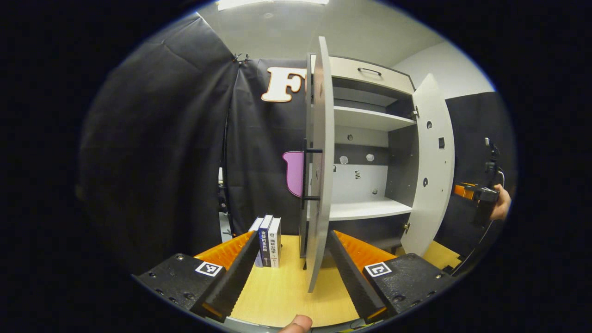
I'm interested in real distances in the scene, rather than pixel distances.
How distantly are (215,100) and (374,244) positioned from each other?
1.091m

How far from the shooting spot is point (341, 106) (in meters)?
0.701

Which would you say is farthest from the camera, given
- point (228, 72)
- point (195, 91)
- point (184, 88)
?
point (228, 72)

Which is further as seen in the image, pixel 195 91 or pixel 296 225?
pixel 296 225

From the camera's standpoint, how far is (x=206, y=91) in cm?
49.9

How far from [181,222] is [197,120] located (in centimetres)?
51.9

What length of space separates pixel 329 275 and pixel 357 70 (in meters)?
0.988

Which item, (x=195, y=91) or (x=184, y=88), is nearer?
(x=184, y=88)

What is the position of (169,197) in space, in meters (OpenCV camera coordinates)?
(-0.485, 0.126, 0.409)

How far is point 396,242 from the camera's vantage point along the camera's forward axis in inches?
19.46

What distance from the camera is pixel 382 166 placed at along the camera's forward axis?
0.741 m

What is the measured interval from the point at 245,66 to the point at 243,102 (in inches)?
13.63

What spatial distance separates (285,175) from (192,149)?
1.697ft

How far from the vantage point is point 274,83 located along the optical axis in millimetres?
744

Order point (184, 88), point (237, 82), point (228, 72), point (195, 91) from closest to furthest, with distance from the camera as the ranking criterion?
point (184, 88) → point (195, 91) → point (228, 72) → point (237, 82)

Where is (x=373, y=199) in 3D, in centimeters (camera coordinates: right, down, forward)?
(43.3, 19.0, 72.4)

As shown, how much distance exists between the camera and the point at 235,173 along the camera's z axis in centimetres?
75.7

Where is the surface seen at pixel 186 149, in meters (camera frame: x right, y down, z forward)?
(-0.441, -0.091, 0.481)

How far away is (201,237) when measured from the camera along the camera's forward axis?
1.896ft

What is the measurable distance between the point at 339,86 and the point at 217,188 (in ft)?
2.642

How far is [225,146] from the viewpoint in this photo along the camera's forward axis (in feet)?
2.392

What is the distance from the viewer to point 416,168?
1.611ft

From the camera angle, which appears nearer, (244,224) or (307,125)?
(307,125)
